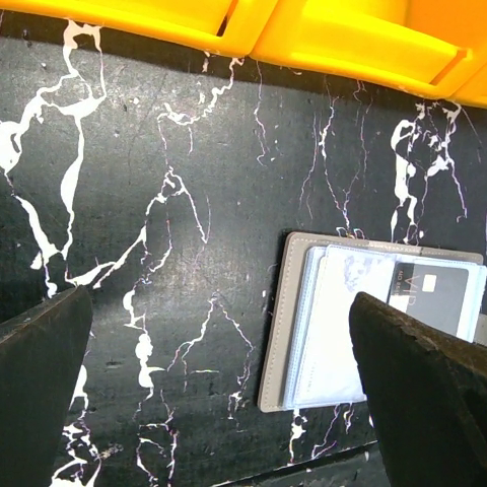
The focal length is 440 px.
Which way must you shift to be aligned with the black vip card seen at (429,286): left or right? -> right
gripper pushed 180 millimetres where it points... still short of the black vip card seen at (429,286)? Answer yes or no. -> no
